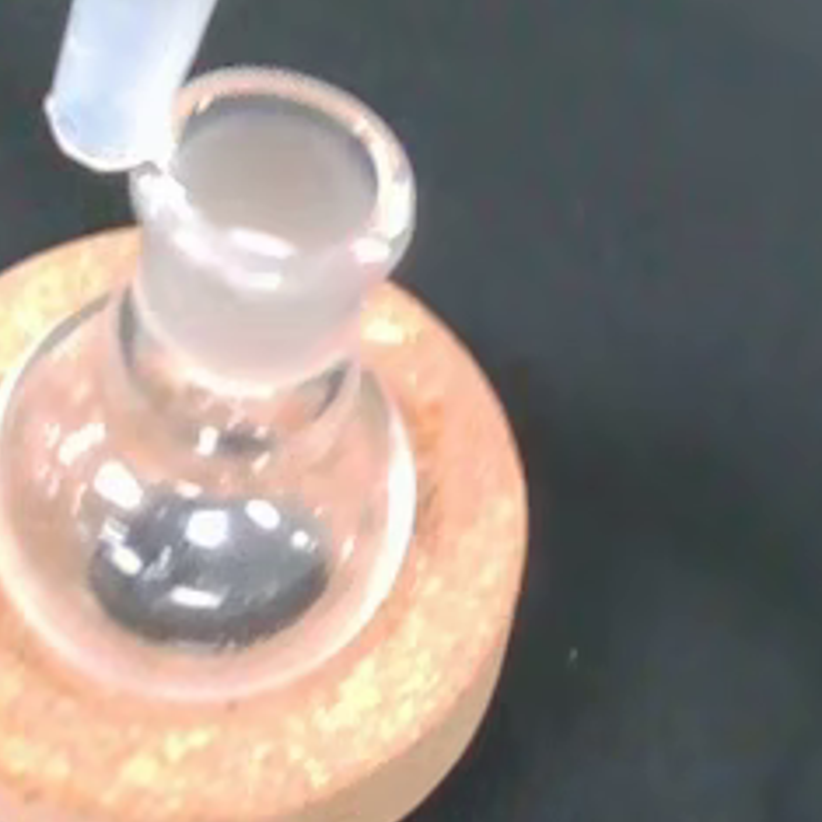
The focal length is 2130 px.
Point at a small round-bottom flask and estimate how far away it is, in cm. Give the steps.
Position in the image: (194, 449)
Endpoints: (5, 384), (376, 384)
Span in pixels = 376 − 5 = 371 px
Physical span ≈ 4.2 cm
Distance from the camera = focal length × physical span / span in pixels = 2130 × 4.2 / 371 = 24.1 cm
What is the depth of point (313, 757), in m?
0.25
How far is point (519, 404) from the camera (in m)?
0.30
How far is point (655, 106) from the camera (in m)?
0.32
